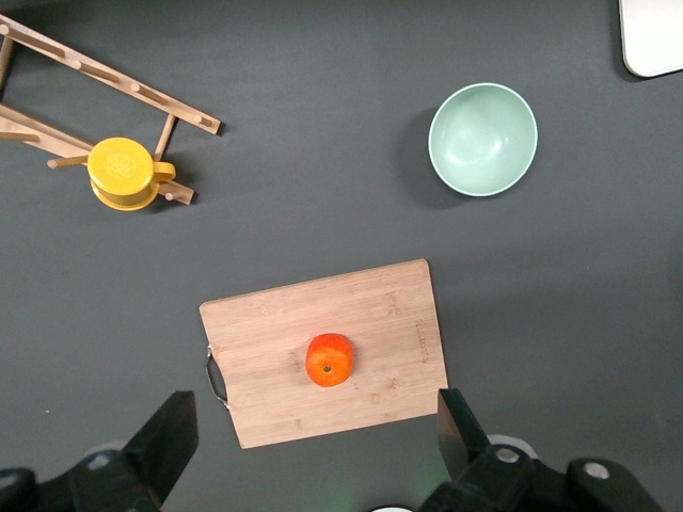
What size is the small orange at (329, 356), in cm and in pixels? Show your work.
Actual span ≈ 7.2 cm
Edge pixels: (329, 333), (329, 386)
Span in the image = 386 - 333 = 53 px
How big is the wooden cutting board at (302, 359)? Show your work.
Actual span ≈ 32.3 cm
Edge pixels: (223, 375), (439, 334)
Span in the image = √((439 - 223)² + (375 - 334)²) = 220 px
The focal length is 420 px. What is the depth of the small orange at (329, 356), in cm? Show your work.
Distance from the camera = focal length × actual span / span in the image = 420 × 7.2 / 53 = 57.1 cm
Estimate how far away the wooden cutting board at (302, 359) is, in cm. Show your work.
Distance from the camera = focal length × actual span / span in the image = 420 × 32.3 / 220 = 61.7 cm
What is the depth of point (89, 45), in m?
0.528
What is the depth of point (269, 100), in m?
0.545
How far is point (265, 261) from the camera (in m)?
0.589
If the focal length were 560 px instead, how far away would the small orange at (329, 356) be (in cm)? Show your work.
Distance from the camera = focal length × actual span / span in the image = 560 × 7.2 / 53 = 76.1 cm
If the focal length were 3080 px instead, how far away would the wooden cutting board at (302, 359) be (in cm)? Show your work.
Distance from the camera = focal length × actual span / span in the image = 3080 × 32.3 / 220 = 452.2 cm
